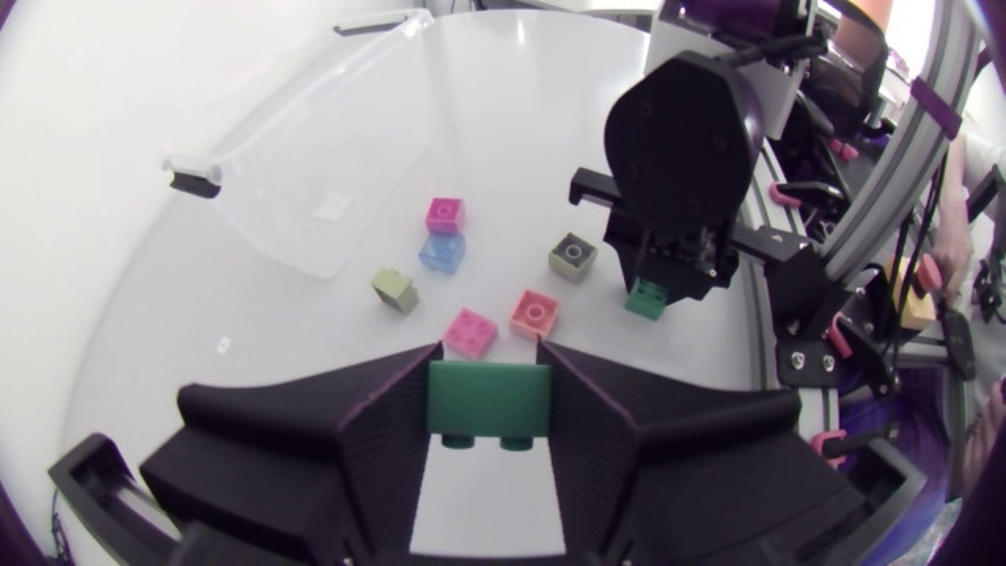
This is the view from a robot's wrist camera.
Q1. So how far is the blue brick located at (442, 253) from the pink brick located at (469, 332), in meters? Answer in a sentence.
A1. As the crow flies, the blue brick located at (442, 253) to the pink brick located at (469, 332) is 0.079 meters.

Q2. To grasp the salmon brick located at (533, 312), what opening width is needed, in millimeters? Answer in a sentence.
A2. To fit around the salmon brick located at (533, 312), the fingers should spread 33 millimeters.

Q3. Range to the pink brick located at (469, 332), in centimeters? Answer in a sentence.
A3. The pink brick located at (469, 332) lies at roughly 26.8 centimeters from the camera.

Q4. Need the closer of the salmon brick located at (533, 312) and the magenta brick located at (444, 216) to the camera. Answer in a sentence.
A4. Of the salmon brick located at (533, 312) and the magenta brick located at (444, 216), nearest the camera position is the salmon brick.

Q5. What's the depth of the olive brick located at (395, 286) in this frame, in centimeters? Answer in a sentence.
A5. The distance between the lens and the olive brick located at (395, 286) is 28.4 centimeters.

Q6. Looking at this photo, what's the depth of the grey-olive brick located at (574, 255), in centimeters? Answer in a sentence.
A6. The z-distance from the camera to the grey-olive brick located at (574, 255) is 31.1 centimeters.

